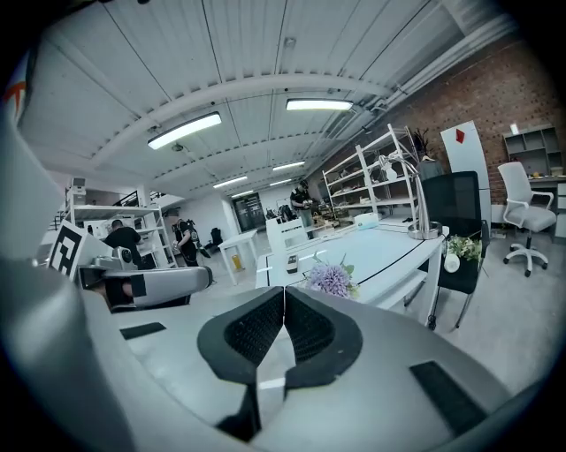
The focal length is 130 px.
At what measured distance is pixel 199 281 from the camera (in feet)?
0.360

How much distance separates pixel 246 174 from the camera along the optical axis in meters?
5.028

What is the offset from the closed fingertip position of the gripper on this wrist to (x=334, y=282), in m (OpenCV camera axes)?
(0.112, 0.078, 0.152)

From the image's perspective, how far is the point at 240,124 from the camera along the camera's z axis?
2243 mm

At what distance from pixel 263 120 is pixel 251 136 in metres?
0.586

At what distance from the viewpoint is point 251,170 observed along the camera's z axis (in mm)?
5004

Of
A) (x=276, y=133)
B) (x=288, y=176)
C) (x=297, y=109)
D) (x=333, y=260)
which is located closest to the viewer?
(x=333, y=260)

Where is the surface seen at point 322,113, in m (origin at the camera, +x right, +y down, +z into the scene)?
(0.850, -2.456, 2.510)

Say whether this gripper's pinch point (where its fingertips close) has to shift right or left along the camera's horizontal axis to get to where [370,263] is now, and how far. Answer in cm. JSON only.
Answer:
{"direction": "right", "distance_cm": 29.0}

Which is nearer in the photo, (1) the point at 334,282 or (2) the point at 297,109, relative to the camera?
(1) the point at 334,282

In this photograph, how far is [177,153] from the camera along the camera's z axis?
2294mm

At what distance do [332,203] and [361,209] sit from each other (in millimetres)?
1125

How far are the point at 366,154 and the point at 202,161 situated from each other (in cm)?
421.8

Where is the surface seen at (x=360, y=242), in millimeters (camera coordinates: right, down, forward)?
(355, 100, 579)

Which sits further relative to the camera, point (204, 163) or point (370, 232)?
point (204, 163)

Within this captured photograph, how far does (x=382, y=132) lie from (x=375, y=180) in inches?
45.62

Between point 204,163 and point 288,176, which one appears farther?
point 288,176

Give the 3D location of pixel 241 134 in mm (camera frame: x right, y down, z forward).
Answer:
(-965, -1941, 2625)

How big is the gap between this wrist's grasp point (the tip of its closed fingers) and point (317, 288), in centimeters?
20.2

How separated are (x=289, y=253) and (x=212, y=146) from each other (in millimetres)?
3192

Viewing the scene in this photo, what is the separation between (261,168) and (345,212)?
3564mm

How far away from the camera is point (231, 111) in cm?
182.2

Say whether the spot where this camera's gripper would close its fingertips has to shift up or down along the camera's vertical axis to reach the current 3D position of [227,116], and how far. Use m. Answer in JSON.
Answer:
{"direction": "up", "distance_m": 1.910}

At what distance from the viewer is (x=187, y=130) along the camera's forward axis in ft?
4.677

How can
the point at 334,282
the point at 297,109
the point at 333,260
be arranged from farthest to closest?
the point at 297,109
the point at 333,260
the point at 334,282

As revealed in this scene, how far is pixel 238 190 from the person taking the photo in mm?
4934

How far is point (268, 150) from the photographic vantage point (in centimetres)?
374.0
